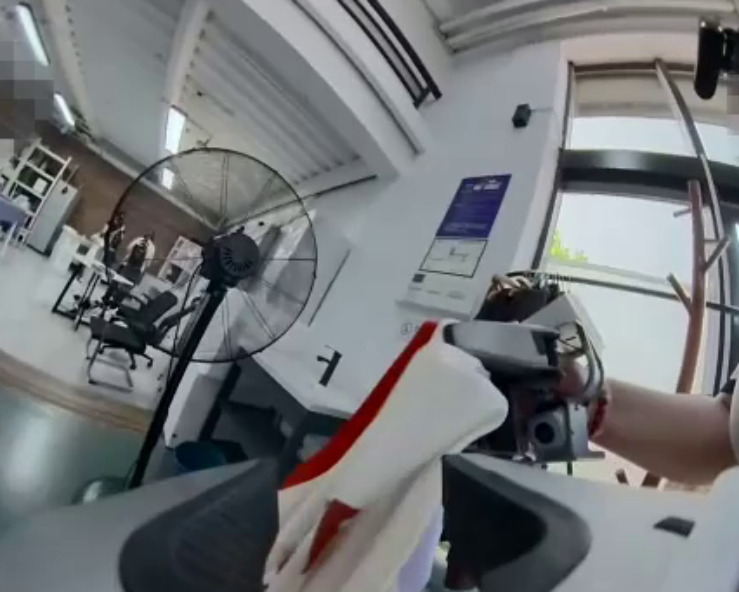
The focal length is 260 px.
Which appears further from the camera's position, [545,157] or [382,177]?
[382,177]

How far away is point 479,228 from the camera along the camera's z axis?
123.4 cm

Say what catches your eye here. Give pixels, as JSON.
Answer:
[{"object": "garment", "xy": [385, 485]}]

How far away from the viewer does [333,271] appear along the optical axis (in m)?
1.814

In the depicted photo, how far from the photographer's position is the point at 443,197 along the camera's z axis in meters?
1.527

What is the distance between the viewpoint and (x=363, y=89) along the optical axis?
1633 mm

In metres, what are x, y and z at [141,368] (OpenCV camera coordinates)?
(-2.521, 0.728, 2.254)

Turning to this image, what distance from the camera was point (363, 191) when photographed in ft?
7.347

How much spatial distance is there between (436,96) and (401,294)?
2.385 meters

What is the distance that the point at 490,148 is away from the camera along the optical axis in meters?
1.502

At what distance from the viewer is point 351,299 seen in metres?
1.589

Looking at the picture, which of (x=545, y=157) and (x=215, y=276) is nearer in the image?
(x=215, y=276)

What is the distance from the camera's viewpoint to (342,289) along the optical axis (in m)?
1.698

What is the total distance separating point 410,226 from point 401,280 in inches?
15.55

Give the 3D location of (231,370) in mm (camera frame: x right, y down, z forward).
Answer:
(-707, 368, 1205)

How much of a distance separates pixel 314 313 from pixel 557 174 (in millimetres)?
1809

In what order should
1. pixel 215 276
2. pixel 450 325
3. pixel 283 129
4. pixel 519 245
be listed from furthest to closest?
pixel 283 129, pixel 519 245, pixel 215 276, pixel 450 325

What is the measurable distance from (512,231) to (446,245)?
32.4 cm
